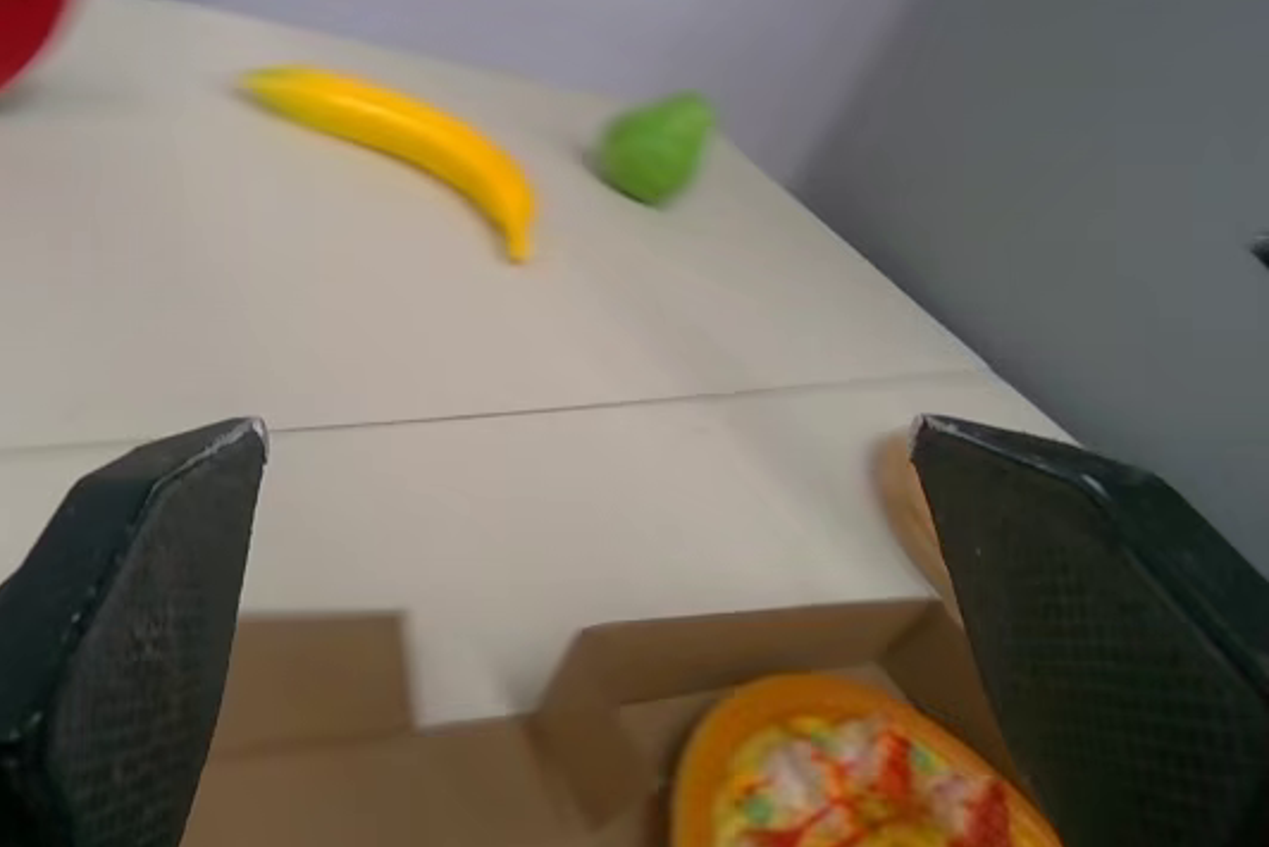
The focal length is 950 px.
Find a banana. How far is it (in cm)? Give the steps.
Position in the image: (370, 115)
Edge pixels: (288, 67), (531, 218)
Span in pixels = √((531 - 288)² + (218 - 67)²) = 286 px
Physical span ≈ 16.9 cm
Depth = focal length × physical span / span in pixels = 950 × 16.9 / 286 = 56.1 cm
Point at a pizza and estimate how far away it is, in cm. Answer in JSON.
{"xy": [831, 810], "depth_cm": 28.6}
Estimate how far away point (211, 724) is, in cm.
8.4
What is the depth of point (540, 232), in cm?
58.9
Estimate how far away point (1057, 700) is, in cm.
7.8
